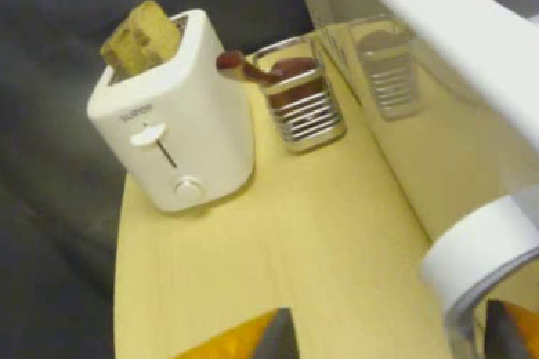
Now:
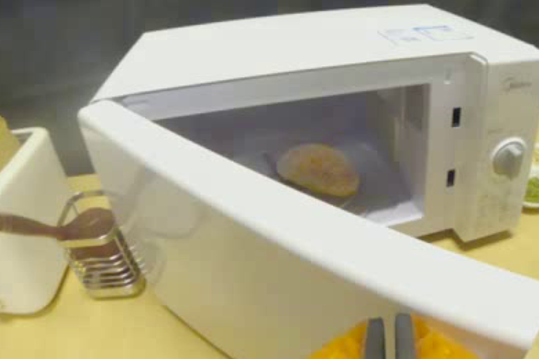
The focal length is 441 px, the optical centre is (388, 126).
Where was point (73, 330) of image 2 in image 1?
[297, 186]
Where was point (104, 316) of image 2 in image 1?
[325, 163]
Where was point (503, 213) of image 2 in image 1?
out of view
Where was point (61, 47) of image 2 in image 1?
out of view
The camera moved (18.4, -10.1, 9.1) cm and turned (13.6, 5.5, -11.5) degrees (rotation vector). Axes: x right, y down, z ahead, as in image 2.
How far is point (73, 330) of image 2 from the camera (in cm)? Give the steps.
Same point in image 1: (297, 186)
Lens distortion: too large to triangulate
Depth ≈ 35.0 cm
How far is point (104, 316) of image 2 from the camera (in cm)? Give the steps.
Same point in image 1: (325, 163)
Lens distortion: too large to triangulate
Depth ≈ 38.1 cm
